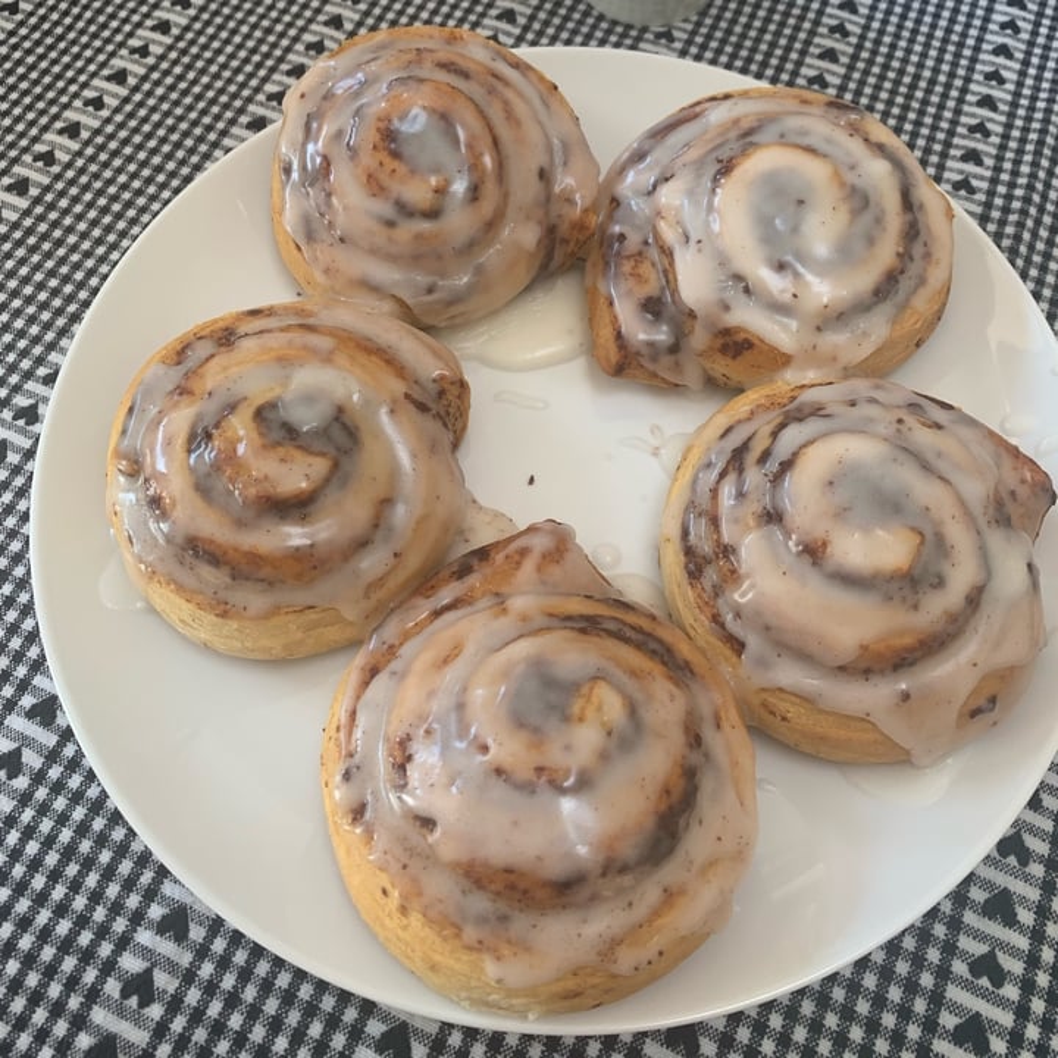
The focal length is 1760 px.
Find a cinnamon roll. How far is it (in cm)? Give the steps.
Position in the image: (538, 782)
Edge pixels: (472, 553), (595, 1002)
Apparent size = sqrt((595 - 472)^2 + (1002 - 553)^2) = 466 px
True size: about 10.3 cm
Depth = focal length * true size / apparent size = 1760 * 10.3 / 466 = 38.9 cm
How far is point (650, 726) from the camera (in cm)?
39.0
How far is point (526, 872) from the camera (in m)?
0.38
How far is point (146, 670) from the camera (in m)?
0.43
